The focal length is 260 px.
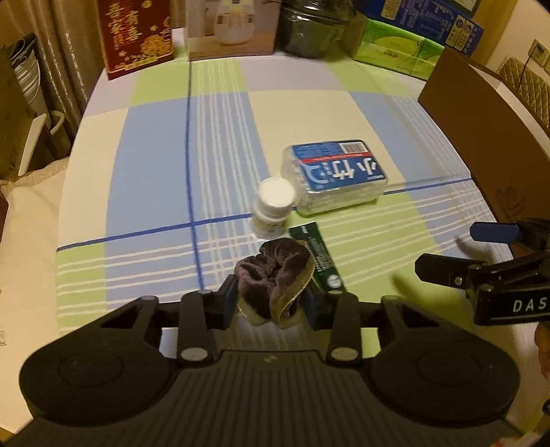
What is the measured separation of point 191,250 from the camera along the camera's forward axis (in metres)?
0.185

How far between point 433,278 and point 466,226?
158 mm

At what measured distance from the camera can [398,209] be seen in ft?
0.757

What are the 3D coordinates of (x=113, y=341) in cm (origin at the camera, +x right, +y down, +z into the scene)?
(-4.5, 3.5, 5.8)

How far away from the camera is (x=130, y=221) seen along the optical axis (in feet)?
0.614

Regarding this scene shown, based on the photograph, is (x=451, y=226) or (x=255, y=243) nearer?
(x=255, y=243)

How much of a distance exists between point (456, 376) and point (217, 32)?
1.346 feet

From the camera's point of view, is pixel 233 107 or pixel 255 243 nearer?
pixel 255 243

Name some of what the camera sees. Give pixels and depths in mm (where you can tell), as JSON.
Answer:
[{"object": "checked worktop", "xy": [154, 154], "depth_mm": 223}, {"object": "green packet", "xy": [317, 258]}, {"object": "dark scrunchie", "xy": [275, 275], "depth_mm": 138}]

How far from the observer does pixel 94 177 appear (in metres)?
0.201

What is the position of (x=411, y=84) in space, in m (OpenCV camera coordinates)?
(0.273, -0.261, 0.390)

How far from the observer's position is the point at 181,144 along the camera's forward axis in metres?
0.233

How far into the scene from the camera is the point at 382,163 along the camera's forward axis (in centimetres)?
25.8

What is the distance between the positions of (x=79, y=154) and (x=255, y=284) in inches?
9.18

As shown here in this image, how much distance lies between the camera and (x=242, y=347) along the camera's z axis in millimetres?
155

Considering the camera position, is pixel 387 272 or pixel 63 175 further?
pixel 63 175

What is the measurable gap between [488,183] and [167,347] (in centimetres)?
40.8

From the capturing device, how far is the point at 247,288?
0.133 metres
